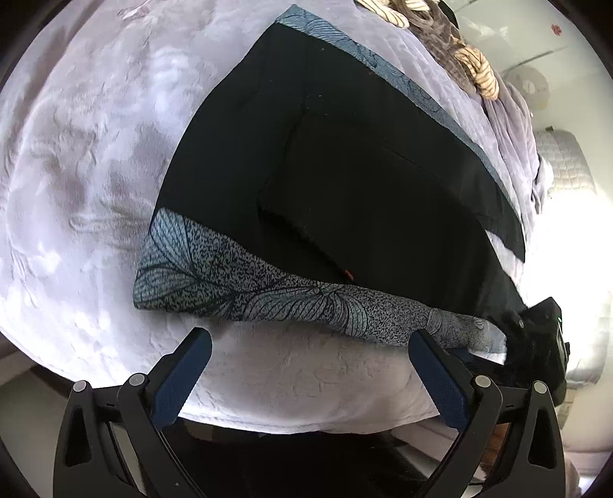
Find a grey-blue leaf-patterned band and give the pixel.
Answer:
(245,284)

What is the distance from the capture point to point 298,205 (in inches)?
6.43

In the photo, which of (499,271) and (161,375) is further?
(499,271)

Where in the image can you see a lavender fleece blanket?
[76,172]

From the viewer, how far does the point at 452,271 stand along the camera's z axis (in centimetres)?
23.4

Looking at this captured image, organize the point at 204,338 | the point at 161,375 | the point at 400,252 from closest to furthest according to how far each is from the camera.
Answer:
the point at 161,375 → the point at 204,338 → the point at 400,252

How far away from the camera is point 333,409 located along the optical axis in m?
0.159

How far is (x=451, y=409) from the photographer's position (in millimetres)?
61

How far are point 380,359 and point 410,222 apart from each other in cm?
13.0

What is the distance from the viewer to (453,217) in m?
0.244

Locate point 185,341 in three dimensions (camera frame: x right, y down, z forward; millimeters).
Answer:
(-54, 36, 91)

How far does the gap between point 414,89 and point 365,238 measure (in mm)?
275

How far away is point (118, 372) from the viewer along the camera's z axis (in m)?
0.107

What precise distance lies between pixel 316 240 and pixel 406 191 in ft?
0.382

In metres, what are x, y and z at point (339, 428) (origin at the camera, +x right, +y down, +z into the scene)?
(0.027, 0.140, 0.161)

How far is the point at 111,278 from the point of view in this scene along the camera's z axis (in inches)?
4.29

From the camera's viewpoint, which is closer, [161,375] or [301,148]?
[161,375]

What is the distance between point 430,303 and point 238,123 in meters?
0.239

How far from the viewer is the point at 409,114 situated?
0.813ft
